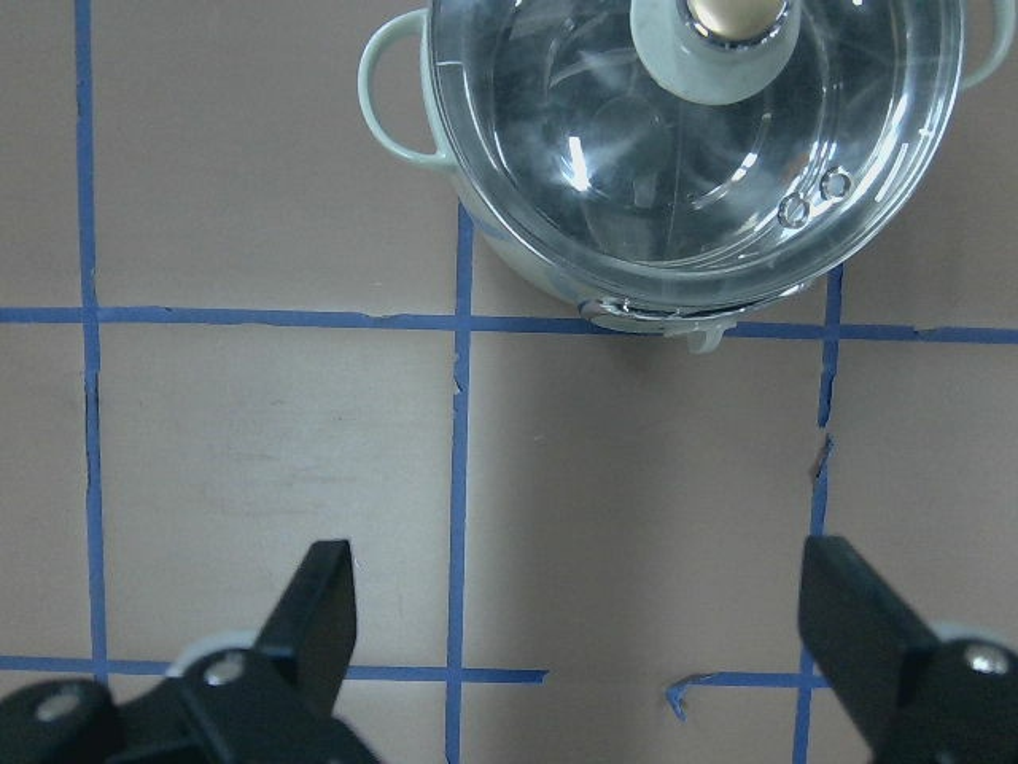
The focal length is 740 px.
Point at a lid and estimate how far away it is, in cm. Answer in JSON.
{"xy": [670, 199], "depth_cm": 39.6}
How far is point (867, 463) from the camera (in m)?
0.492
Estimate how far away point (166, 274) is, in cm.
47.6
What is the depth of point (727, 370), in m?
0.486
